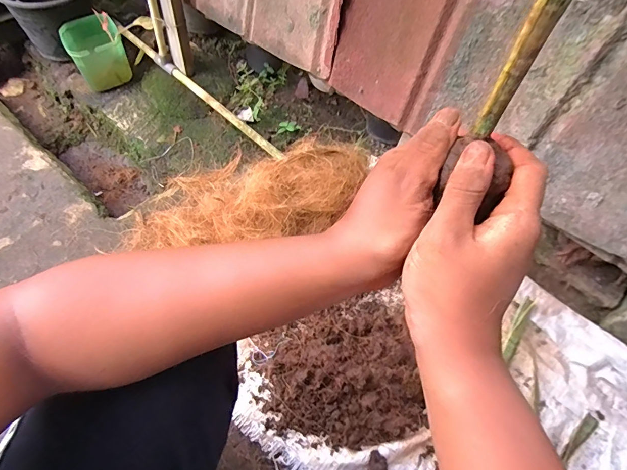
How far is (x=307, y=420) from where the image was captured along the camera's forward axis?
27.35 inches

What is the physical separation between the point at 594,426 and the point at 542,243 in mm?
343

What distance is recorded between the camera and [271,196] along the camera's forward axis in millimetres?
734

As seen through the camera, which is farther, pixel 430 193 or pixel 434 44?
pixel 434 44

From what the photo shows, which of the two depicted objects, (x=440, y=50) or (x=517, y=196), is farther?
(x=440, y=50)

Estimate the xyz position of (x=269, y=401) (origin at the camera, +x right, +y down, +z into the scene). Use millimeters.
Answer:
(-88, 300, 706)

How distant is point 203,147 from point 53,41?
25.55 inches

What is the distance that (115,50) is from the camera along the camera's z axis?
94.9cm

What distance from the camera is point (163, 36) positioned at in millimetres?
928

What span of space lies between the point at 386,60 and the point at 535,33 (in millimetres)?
485

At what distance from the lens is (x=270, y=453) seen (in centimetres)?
67.0

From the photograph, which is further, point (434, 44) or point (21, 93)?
point (21, 93)

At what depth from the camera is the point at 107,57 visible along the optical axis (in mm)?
954

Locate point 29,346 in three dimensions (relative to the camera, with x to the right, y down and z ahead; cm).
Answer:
(-19.0, 7.4, 23.3)

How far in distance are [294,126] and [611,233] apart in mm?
693

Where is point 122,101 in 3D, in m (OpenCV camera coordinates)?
(-0.569, -0.396, 1.024)

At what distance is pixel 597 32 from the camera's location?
1.563ft

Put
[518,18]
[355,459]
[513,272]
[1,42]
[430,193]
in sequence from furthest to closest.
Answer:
1. [1,42]
2. [355,459]
3. [518,18]
4. [430,193]
5. [513,272]

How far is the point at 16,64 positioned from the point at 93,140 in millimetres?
410

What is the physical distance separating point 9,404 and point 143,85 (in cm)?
101.5

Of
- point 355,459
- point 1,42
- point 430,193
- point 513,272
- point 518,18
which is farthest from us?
point 1,42

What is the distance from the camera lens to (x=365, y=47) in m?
0.69

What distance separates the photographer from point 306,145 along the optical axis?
813 mm
